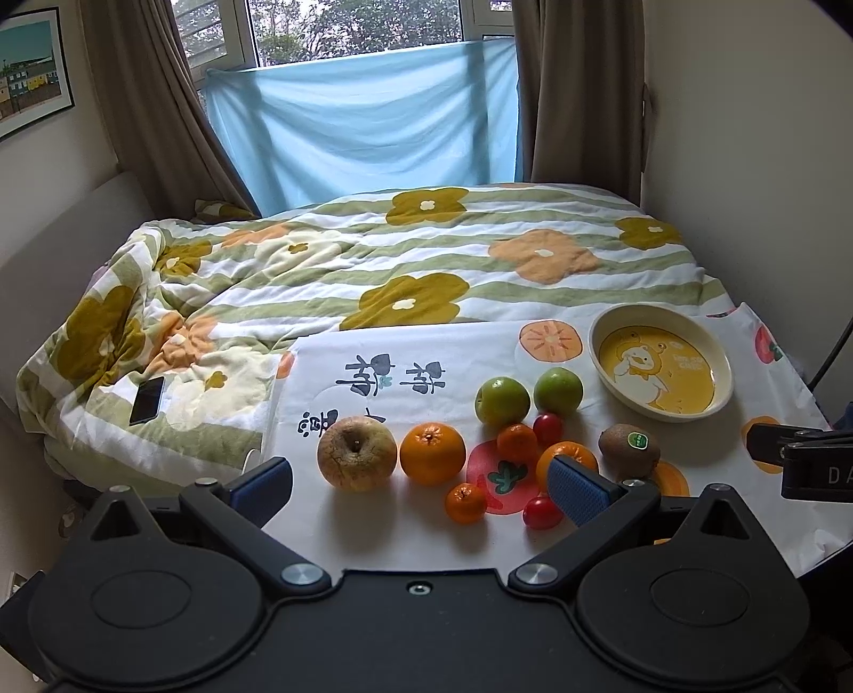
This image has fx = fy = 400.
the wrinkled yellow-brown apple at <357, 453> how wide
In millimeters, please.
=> 71 mm.
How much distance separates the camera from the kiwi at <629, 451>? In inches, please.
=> 13.0 in.
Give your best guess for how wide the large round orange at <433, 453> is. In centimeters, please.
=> 6.1 cm.
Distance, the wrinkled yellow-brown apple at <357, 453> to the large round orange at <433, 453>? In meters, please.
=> 0.066 m.
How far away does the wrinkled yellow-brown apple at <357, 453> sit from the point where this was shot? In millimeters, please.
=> 337 mm.
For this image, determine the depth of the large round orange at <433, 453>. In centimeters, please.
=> 34.2 cm.
